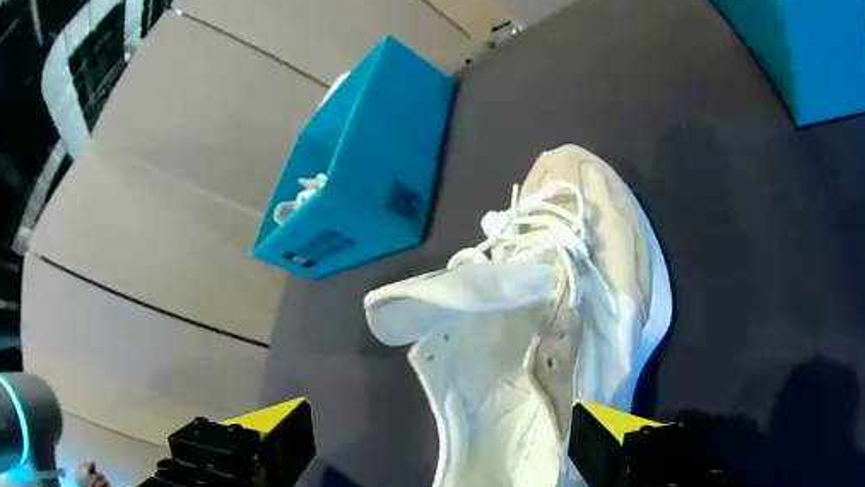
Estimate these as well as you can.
Input: If the shoe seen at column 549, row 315 were pushed straight toward the tongue, which way would it move from the camera's view, right or left?
Output: Left
Input: Scanning the image from right to left, is the shoe passed before the teal shoebox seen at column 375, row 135?
Output: Yes
Input: Which of the shoe or the teal shoebox sits with a smaller gap to the image's upper border?
Output: The teal shoebox
Input: Treating the picture as a map oriented with south at the top, which is further south: the teal shoebox or the shoe?
Output: The teal shoebox
Input: Would the camera flash's light be weaker by the time it reached the shoe than at the teal shoebox?
Output: No
